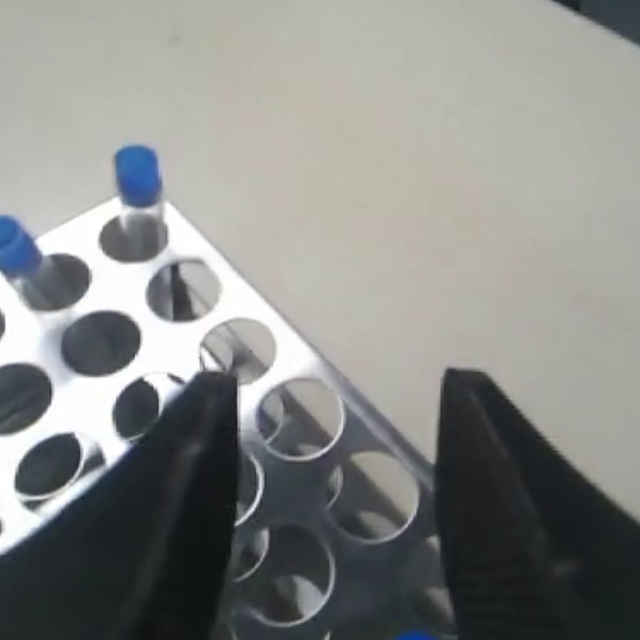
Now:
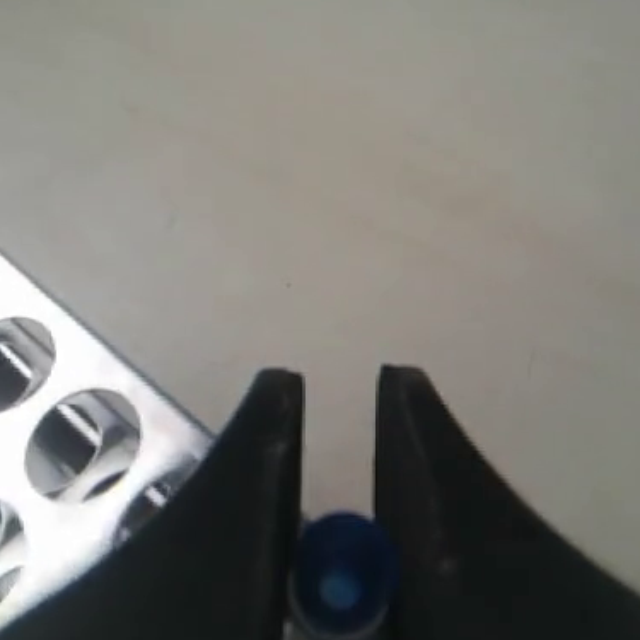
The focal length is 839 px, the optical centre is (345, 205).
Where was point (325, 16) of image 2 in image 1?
[503, 119]
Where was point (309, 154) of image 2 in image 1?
[486, 248]
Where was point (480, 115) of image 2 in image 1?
out of view
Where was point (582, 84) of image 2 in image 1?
out of view
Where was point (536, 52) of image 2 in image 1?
out of view
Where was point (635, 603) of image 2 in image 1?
on the gripper
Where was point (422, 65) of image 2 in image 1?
[590, 180]
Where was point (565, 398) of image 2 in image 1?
out of view
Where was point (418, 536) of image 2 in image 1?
on the gripper
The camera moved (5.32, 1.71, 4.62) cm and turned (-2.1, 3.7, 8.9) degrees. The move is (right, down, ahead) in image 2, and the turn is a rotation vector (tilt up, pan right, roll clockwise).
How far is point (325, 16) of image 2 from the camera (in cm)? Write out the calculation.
Same point in image 1: (503, 119)
Lens distortion: small
Without the rotation = (503, 119) rotated by (2.1, -3.7, -8.9) degrees = (431, 70)
Parallax in x = 431 − 325 = 106 px
Pixels from centre = 431 − 345 = 86 px
Depth = (focal length × move right − pixels from centre × move ahead) / parallax = (839 × 5.32 − 86 × 4.62) / 106 = (4463.48 − 397.32) / 106 = 4066.16 / 106 = 38.4 cm
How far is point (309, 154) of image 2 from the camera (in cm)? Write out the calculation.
Same point in image 1: (486, 248)
Lens distortion: small
Without the rotation = (486, 248) rotated by (2.1, -3.7, -8.9) degrees = (433, 199)
Parallax in x = 433 − 309 = 124 px
Pixels from centre = 433 − 345 = 88 px
Depth = (focal length × move right − pixels from centre × move ahead) / parallax = (839 × 5.32 − 88 × 4.62) / 124 = (4463.48 − 406.56) / 124 = 4056.92 / 124 = 32.7 cm
